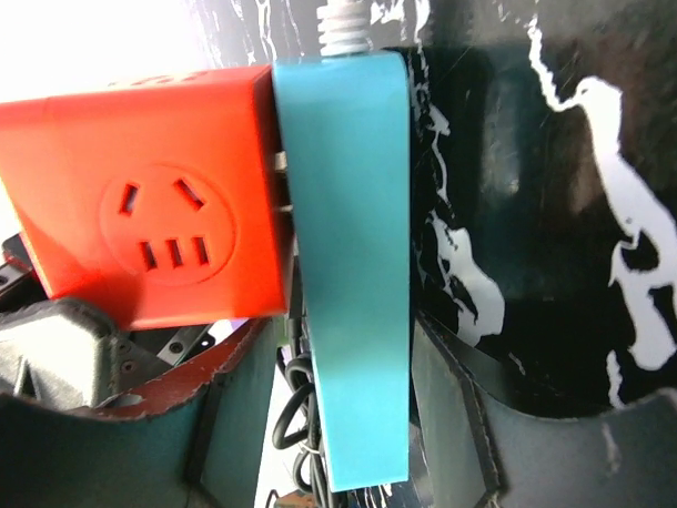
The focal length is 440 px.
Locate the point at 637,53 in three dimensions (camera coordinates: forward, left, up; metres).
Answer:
(0.065, -0.046, 0.031)

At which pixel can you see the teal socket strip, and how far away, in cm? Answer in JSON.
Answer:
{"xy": [349, 211], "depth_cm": 11.3}

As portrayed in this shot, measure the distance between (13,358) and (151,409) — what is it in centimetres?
7.7

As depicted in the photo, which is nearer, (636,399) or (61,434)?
(61,434)

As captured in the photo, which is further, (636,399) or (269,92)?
(269,92)

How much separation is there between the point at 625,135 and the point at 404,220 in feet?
0.18

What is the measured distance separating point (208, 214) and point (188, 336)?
112 millimetres

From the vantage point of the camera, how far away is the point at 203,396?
7.7 centimetres

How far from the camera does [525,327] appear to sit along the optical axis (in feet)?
0.34

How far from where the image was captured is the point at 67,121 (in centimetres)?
9.1

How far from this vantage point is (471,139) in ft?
0.35

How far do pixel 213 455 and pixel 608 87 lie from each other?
0.09 meters

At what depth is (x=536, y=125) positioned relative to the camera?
0.09 metres

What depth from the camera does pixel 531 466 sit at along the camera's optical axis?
0.176ft

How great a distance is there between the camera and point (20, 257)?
0.627 feet

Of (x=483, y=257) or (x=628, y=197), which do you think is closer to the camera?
(x=628, y=197)

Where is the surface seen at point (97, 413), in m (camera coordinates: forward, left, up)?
(0.061, 0.034, -0.022)

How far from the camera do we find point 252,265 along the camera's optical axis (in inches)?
4.31
